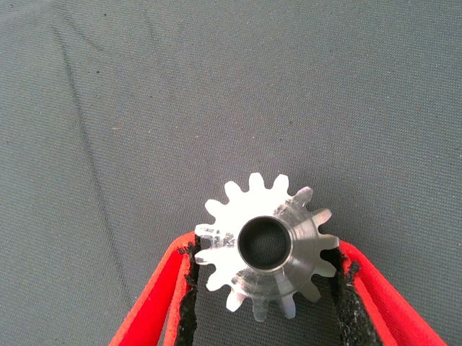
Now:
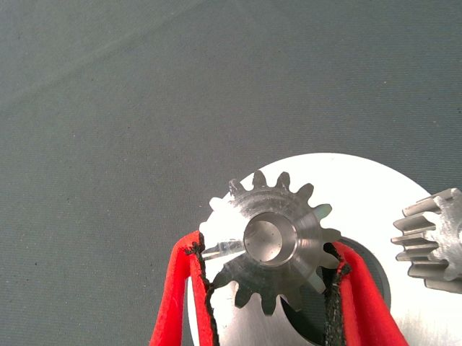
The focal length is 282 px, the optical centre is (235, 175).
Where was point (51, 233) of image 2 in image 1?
[308, 84]
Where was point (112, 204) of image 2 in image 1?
[394, 62]
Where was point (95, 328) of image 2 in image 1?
[377, 209]
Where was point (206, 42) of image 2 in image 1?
out of view
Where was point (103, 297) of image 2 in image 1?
[386, 173]
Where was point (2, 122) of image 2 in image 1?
out of view
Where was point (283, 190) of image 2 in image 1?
moved
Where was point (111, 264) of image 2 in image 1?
[396, 134]
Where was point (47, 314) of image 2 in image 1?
[308, 181]
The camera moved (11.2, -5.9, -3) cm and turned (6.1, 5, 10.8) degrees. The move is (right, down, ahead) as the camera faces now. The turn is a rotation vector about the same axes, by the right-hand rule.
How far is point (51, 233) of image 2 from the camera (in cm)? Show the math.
Match in image 1: (308, 84)
Lens distortion: small
With the camera's turn undone = (308, 84) rotated by (-6.1, -5, -10.8) degrees = (266, 108)
Shift in x = 266 - 51 = 215 px
Pixels from centre = 266 - 235 = 31 px
Depth = (focal length × move right - pixels from centre × move ahead) / shift = (282 × 11.2 - 31 × (-3)) / 215 = (3158.4 - (-93)) / 215 = 3251.4 / 215 = 15.1 cm
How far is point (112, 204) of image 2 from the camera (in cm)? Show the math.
Match in image 1: (394, 62)
Lens distortion: small
With the camera's turn undone = (394, 62) rotated by (-6.1, -5, -10.8) degrees = (339, 76)
Shift in x = 339 - 112 = 227 px
Pixels from centre = 339 - 235 = 104 px
Depth = (focal length × move right - pixels from centre × move ahead) / shift = (282 × 11.2 - 104 × (-3)) / 227 = (3158.4 - (-312)) / 227 = 3470.4 / 227 = 15.3 cm
